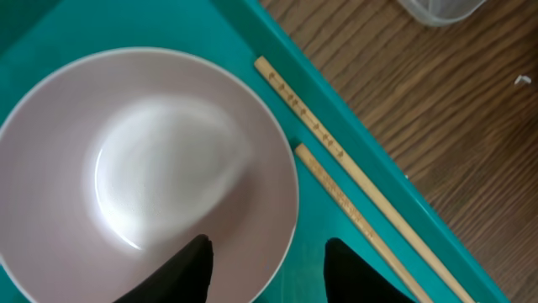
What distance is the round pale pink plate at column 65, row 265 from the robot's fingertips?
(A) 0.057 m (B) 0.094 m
B

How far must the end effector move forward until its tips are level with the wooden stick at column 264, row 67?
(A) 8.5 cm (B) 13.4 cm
A

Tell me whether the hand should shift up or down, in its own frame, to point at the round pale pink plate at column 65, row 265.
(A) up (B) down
B

